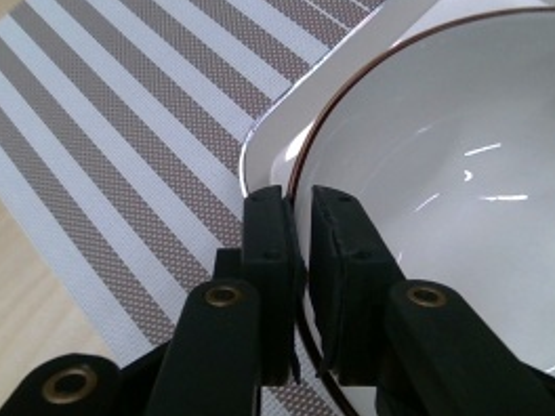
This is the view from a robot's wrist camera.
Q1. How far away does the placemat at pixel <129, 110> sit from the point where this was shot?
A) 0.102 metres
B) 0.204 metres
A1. B

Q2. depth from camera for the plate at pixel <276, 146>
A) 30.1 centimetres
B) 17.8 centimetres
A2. B

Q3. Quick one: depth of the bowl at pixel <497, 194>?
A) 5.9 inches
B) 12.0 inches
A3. A

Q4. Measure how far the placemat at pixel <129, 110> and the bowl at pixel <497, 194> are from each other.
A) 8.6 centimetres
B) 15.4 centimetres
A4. B

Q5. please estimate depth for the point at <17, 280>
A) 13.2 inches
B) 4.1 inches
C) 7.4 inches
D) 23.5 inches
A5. C

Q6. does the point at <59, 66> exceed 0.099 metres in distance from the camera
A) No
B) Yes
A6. B

